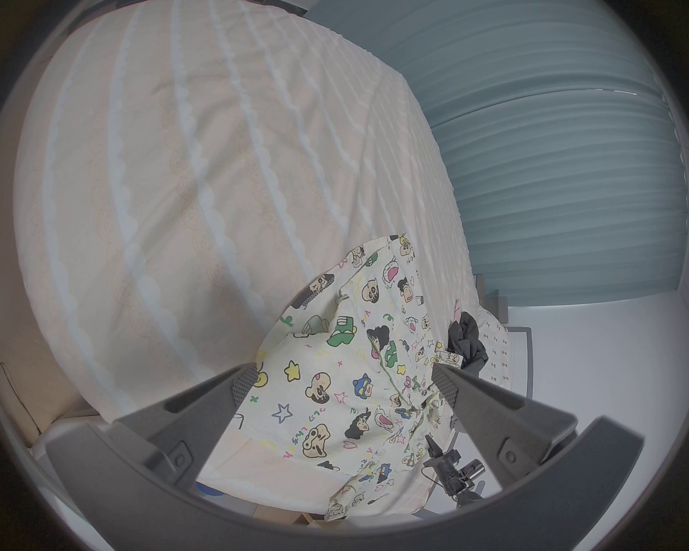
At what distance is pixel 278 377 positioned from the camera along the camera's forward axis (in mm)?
164

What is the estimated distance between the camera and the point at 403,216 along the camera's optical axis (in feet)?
1.35

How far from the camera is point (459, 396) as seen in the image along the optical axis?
64 mm

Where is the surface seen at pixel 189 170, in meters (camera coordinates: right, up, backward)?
(-0.142, 0.096, -0.125)

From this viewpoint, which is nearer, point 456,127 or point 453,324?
point 453,324

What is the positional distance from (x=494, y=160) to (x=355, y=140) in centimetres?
129.5

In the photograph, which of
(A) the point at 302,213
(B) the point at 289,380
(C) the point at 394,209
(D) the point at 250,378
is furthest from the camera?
(C) the point at 394,209

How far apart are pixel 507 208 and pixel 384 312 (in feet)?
4.76

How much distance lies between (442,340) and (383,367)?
0.39m

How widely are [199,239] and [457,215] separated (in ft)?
3.93

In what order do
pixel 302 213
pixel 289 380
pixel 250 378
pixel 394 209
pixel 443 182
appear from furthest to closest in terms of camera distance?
pixel 443 182 > pixel 394 209 > pixel 302 213 > pixel 289 380 > pixel 250 378

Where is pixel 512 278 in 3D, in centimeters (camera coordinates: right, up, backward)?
(154.1, -3.1, -133.0)

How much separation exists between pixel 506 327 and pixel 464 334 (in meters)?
1.07

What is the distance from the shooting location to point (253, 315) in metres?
0.17

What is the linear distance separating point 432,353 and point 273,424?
0.47m

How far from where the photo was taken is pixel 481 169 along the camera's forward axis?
1.00 metres

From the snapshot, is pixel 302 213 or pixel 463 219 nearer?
pixel 302 213

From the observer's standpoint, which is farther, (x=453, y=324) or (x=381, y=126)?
(x=453, y=324)

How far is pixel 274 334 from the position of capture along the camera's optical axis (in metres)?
0.17

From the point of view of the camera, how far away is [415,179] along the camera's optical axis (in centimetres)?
49.7

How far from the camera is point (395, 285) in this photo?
351 millimetres

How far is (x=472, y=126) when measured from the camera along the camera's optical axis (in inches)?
34.21

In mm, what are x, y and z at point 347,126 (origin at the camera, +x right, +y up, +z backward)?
(8, 280, -292)
